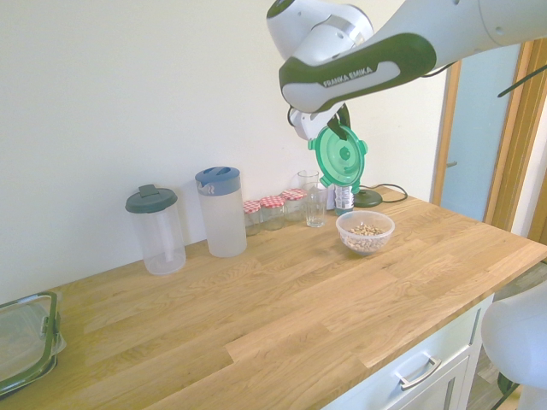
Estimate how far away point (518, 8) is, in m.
0.333
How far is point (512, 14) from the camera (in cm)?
33.9
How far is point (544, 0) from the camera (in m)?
0.317
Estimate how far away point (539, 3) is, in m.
0.321
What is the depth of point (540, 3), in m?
0.321
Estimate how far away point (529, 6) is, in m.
0.327
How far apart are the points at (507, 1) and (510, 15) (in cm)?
1.5
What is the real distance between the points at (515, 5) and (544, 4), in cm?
2.3
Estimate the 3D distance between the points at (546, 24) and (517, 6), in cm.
3.4
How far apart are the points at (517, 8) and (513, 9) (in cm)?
0.4
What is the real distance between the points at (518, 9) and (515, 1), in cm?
0.9
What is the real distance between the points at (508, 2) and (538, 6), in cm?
2.6
